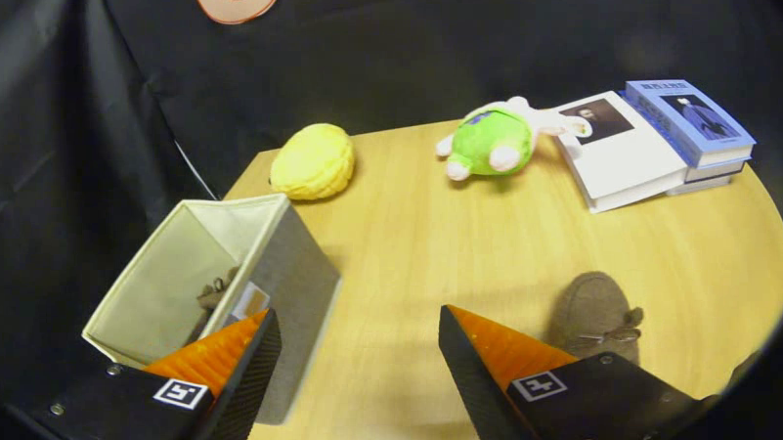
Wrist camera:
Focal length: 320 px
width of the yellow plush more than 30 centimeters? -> no
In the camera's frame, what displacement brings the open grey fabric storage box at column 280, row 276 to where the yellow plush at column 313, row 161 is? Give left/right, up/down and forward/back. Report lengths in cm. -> right 0.1 centimeters, up 14.3 centimeters, forward 24.5 centimeters
